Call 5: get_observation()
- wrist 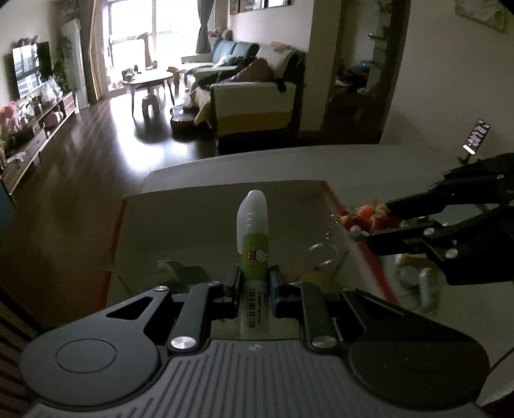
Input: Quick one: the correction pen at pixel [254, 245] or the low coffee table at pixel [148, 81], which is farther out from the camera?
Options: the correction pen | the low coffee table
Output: the low coffee table
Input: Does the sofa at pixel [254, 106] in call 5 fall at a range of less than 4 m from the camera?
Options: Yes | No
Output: Yes
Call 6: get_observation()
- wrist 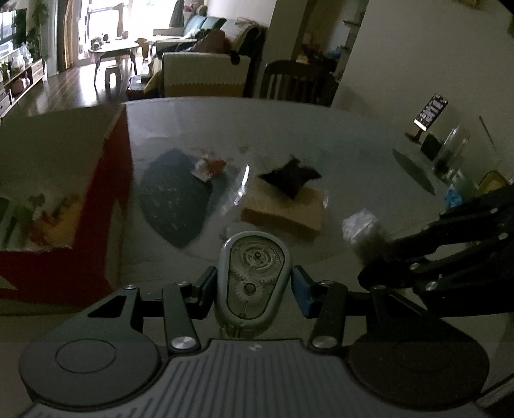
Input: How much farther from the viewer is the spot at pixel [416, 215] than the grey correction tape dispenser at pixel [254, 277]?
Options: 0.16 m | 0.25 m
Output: 0.25 m
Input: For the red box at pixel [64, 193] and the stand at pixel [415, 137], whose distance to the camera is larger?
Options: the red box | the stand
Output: the stand
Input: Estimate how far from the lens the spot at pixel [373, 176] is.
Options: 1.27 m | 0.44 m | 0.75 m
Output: 0.44 m
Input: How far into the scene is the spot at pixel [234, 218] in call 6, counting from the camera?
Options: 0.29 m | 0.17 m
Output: 0.29 m
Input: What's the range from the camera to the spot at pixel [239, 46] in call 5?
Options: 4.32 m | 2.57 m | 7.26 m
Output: 2.57 m
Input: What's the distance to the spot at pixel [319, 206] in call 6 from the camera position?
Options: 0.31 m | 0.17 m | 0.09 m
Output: 0.31 m
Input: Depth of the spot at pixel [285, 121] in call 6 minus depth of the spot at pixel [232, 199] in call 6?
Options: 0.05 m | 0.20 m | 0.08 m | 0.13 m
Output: 0.20 m
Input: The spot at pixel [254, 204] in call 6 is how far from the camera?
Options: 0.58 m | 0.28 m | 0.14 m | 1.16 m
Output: 0.28 m
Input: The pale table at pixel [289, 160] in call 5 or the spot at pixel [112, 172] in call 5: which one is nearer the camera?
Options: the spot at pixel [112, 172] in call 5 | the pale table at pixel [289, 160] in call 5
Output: the pale table at pixel [289, 160] in call 5
